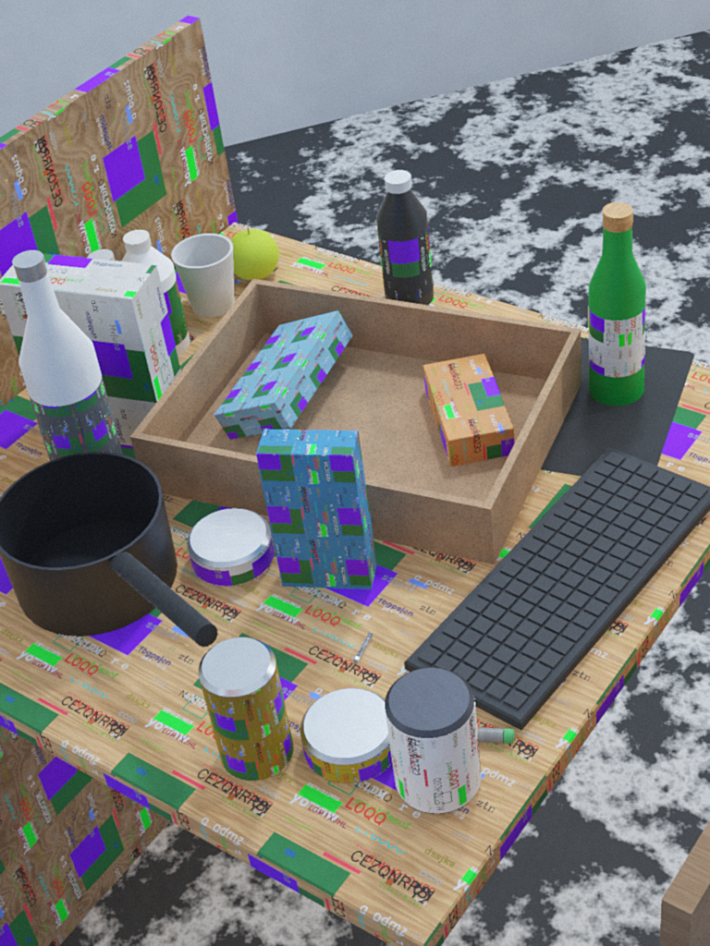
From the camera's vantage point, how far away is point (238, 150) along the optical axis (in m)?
4.00

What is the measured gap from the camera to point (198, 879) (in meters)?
2.31

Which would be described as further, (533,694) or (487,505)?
(487,505)

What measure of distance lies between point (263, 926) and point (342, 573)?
0.95 m

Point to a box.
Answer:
(318,507)

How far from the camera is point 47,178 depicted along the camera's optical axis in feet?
5.70

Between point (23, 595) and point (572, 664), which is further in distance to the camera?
point (23, 595)

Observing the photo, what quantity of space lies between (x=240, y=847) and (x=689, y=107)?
306.4 cm

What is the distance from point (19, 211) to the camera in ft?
5.63

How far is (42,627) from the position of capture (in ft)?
4.93

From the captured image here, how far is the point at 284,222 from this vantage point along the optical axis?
3.71 metres

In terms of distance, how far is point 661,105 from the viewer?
155.01 inches

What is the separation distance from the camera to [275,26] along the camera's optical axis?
12.657 ft

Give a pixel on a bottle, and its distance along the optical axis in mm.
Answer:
[404, 243], 1778 mm

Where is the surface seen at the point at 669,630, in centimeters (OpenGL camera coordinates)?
(53.6, -26.9, -258.9)

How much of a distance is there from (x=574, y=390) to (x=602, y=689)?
0.42 meters

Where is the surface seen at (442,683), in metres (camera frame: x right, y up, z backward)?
(0.072, -0.173, -1.253)

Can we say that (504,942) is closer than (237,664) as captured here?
No

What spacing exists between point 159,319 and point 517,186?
2253mm
